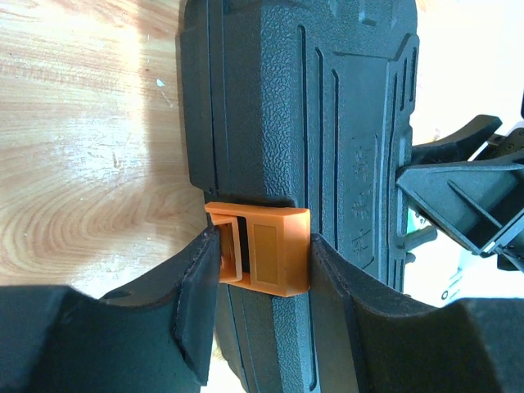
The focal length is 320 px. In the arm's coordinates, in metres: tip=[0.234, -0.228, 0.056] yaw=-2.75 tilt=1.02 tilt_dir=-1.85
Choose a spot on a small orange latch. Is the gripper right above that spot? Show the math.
Small orange latch: at (279, 231)
Where the gripper would land: (204, 221)
Error right in the image: about -0.013 m, after correcting for the viewing angle (in raw pixels, the point is right of the landing spot)
Error up in the image: about 0.011 m, after correcting for the viewing angle (in raw pixels, the point is below the landing spot)
Image right, in the arm's axes = (cos(yaw), sin(yaw)) = (cos(-2.75), sin(-2.75)) = (-0.924, -0.382)
Image up, in the arm's axes = (-sin(yaw), cos(yaw)) = (0.382, -0.924)
Move = error right * image right + error up * image up = -0.013 * (-0.924, -0.382) + 0.011 * (0.382, -0.924) = (0.016, -0.005) m
New position = tip + move = (0.234, -0.228) + (0.016, -0.005) = (0.250, -0.233) m
Distance to move = sqrt(0.016^2 + (-0.005)^2) = 0.017 m
Lined up (within 0.02 m)? 0.017 < 0.02, so yes
